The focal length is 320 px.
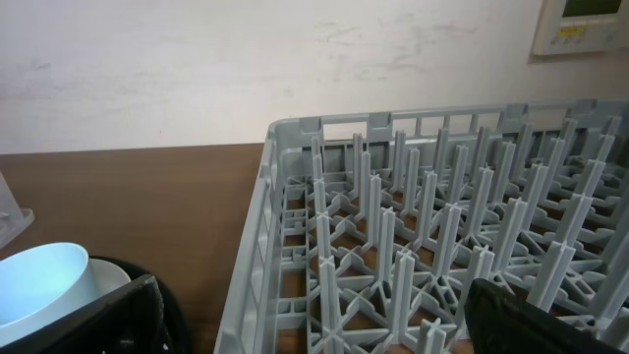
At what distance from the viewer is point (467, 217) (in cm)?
33.9

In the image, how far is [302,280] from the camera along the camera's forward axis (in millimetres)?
313

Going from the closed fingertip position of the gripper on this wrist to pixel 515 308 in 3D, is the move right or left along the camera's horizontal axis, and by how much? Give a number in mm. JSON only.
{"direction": "right", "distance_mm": 48}

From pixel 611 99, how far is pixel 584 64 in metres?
0.162

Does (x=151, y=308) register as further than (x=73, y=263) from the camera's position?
No

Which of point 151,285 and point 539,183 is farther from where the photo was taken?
point 539,183

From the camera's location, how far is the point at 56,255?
24.6 centimetres

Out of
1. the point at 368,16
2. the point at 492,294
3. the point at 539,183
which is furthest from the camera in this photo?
the point at 368,16

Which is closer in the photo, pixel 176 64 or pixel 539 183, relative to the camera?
pixel 539 183

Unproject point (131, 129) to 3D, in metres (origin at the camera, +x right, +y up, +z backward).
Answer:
(-0.363, 0.094, -0.637)

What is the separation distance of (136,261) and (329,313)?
0.824 feet

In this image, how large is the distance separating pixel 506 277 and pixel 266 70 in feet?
1.553

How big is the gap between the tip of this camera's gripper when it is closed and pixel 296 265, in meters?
0.235

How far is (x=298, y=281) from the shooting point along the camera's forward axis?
31.3cm

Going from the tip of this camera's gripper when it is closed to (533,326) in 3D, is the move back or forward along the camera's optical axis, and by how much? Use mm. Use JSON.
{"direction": "back", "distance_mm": 28}

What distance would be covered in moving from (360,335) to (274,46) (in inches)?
18.54

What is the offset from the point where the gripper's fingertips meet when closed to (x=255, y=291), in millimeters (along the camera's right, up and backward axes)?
(-39, -44, -124)

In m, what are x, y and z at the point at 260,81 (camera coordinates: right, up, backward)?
(-0.092, 0.172, -0.577)

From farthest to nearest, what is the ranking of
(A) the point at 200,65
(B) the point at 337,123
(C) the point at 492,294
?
(A) the point at 200,65, (B) the point at 337,123, (C) the point at 492,294

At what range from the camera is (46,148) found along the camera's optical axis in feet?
2.193

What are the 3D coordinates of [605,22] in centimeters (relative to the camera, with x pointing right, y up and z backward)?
(46.9, 24.6, -50.5)

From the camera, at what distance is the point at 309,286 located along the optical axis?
0.955ft

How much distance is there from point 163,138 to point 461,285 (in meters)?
0.590

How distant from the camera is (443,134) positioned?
0.427 metres

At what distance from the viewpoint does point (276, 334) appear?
26.3 centimetres

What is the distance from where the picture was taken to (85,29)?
1.802ft

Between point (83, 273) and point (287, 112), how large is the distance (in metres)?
0.443
